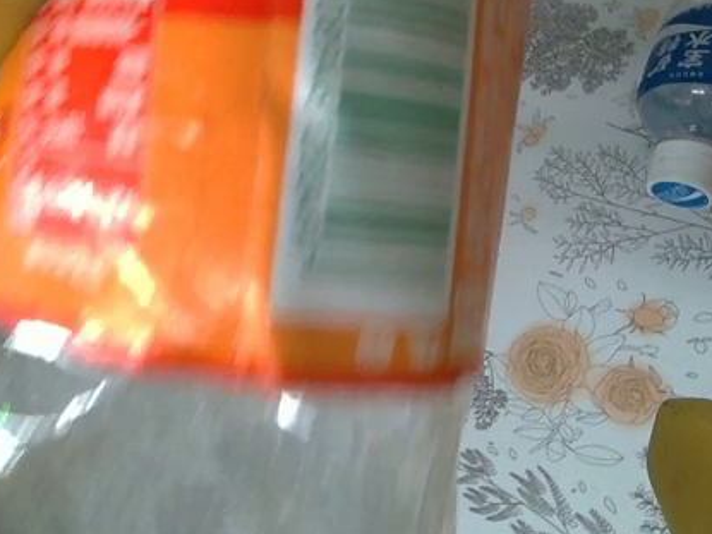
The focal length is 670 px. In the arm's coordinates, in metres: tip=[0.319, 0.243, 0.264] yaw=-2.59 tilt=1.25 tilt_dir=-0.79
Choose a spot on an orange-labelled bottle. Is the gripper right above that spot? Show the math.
Orange-labelled bottle: at (254, 114)
Spot straight below the gripper: (318, 436)
Gap right in the picture ≈ 0.029 m (as if seen from straight overhead; perspective puts the point's pixel left of the landing spot)
Gap up in the picture ≈ 0.003 m
Picture right, in the arm's axes = (cos(yaw), sin(yaw)) = (cos(-2.59), sin(-2.59)) = (-0.852, -0.524)
Picture up, in the arm's axes = (-sin(yaw), cos(yaw)) = (0.524, -0.852)
Move = gap right · picture right + gap up · picture up = 0.029 · (-0.852, -0.524) + 0.003 · (0.524, -0.852) = (-0.023, -0.018) m
New position = tip + move = (0.319, 0.243) + (-0.023, -0.018) = (0.296, 0.225) m
Length of the move = √((-0.023)² + (-0.018)²) = 0.029 m
Lined up (within 0.02 m)? 0.029 ≥ 0.02, so no
